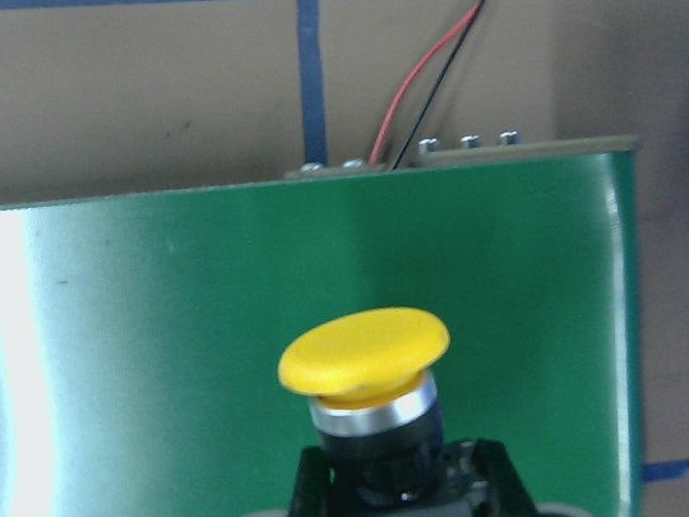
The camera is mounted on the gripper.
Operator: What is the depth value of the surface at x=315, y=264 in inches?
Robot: 7.9 in
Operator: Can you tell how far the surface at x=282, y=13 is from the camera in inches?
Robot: 10.2 in
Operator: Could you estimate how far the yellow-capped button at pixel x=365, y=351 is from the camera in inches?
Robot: 5.5 in
